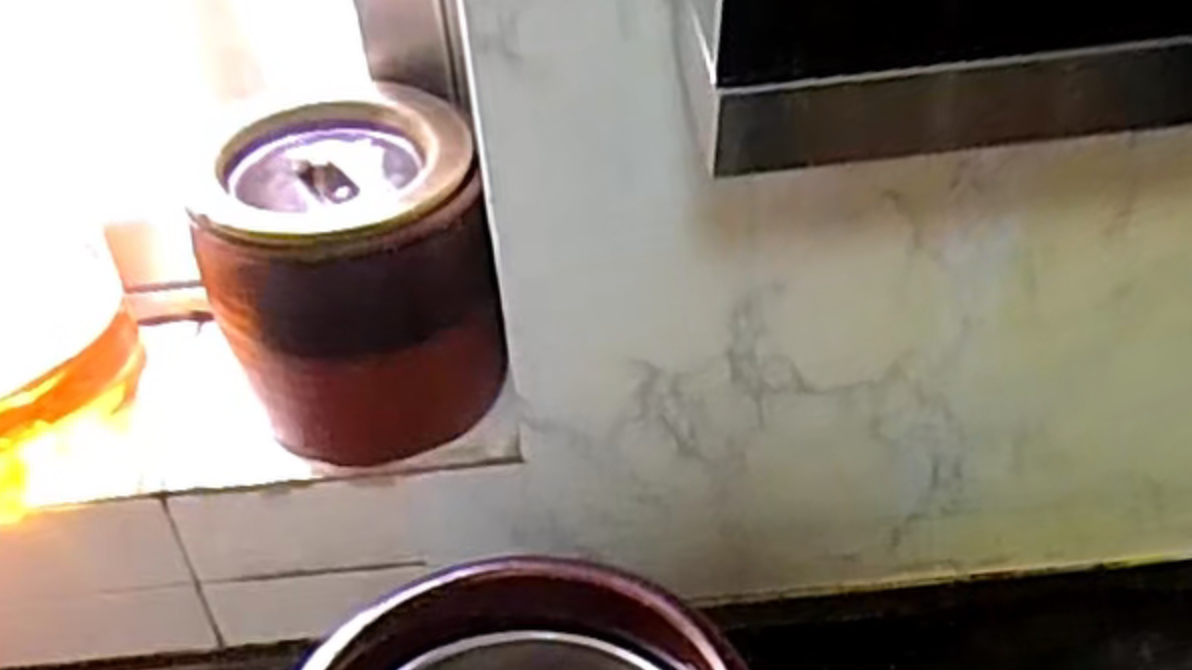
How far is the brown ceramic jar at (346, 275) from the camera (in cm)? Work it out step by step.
Edge pixels: (346, 88), (346, 468)
Actual span: about 19.0 cm
Apparent span = 468 - 88 = 380 px
Focal length: about 1300 px
Depth = focal length * actual span / apparent span = 1300 * 19.0 / 380 = 65.0 cm
